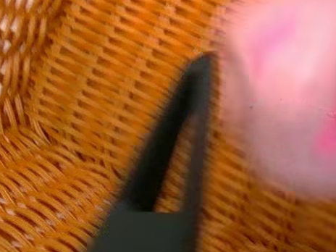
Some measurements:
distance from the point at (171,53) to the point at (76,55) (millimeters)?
52mm
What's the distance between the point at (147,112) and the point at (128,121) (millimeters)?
11mm
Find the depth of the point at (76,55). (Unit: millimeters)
256mm
